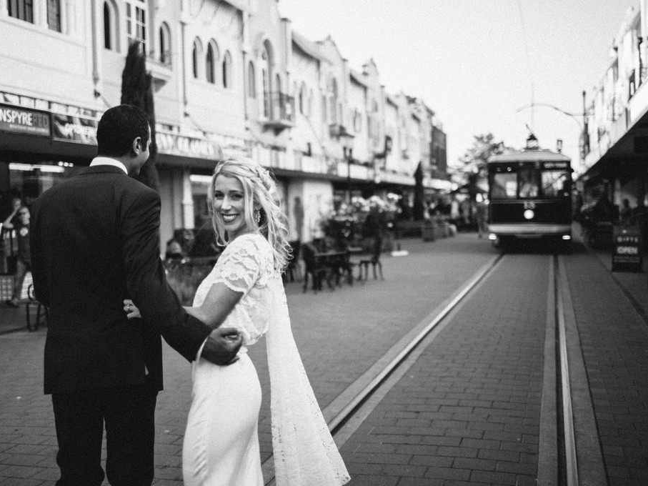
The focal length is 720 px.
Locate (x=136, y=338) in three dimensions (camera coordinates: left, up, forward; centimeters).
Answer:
(68, -35, 260)

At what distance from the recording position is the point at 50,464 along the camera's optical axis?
453cm

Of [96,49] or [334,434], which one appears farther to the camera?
[96,49]

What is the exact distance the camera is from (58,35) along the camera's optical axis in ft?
47.1

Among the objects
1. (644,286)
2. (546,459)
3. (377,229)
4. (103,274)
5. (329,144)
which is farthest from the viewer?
(329,144)

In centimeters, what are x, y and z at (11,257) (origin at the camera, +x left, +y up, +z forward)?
(639, -30, 1453)

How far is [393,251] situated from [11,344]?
18793 mm

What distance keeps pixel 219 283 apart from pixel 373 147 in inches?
1589

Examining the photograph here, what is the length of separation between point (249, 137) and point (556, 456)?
20549 mm

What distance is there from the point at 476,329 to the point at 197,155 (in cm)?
945

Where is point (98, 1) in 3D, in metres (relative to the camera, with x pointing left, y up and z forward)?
(4.96, 5.31, 15.67)

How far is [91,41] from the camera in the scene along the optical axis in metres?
15.5

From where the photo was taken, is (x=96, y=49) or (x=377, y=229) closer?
(x=96, y=49)

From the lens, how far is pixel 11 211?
14.5 m

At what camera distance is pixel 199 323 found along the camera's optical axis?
8.22 feet

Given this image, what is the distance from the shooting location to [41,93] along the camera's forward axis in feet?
45.5

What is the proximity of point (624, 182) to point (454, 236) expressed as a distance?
920 centimetres

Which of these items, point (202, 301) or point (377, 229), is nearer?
point (202, 301)

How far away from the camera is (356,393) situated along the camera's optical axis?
6191mm

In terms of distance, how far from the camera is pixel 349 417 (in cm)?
547

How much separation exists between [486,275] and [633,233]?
133 inches

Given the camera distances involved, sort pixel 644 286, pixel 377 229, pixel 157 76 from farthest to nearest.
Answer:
1. pixel 377 229
2. pixel 157 76
3. pixel 644 286

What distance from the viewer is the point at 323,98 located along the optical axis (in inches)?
1301
